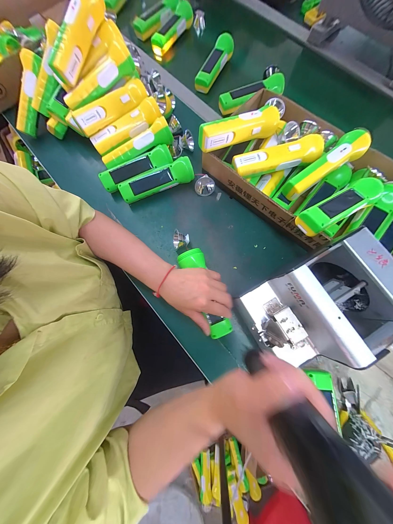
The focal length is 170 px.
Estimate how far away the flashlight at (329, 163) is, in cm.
32.7
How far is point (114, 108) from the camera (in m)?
0.353
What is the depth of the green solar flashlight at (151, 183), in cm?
38.4
